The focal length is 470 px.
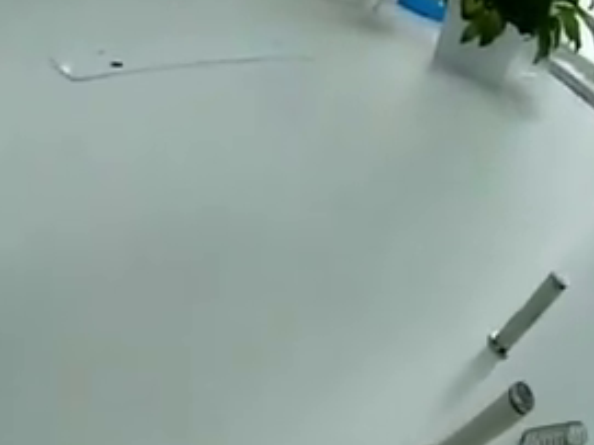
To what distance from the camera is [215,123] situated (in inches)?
12.87

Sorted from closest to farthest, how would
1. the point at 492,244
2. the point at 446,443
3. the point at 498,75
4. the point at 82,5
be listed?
the point at 446,443, the point at 492,244, the point at 82,5, the point at 498,75

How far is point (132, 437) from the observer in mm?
141

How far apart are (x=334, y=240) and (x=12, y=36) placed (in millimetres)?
377

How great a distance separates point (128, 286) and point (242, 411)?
0.075 m

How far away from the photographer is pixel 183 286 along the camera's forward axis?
0.663 feet

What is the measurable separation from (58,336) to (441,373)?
18.1 centimetres

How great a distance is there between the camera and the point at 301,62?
1.624 feet

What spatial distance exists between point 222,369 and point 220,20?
494mm

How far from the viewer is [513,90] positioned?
87.4 centimetres

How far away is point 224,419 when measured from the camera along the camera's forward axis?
16.0 centimetres

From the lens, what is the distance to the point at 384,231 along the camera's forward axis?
29.1cm

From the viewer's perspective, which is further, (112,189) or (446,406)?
(112,189)

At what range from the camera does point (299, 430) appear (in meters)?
0.168

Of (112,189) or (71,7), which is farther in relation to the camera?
(71,7)

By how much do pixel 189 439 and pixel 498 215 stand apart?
1.063 ft

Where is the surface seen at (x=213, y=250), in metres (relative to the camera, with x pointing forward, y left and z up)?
(0.226, 0.041, -0.014)

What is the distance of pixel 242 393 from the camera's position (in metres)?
0.171

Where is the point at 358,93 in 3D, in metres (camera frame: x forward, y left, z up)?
(0.473, -0.070, 0.134)

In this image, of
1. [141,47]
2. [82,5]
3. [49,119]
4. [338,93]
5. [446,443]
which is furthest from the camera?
[82,5]

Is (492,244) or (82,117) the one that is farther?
(492,244)

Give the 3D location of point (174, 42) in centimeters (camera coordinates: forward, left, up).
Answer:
(44.0, 11.3, 18.7)

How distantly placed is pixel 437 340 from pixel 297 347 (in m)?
0.084
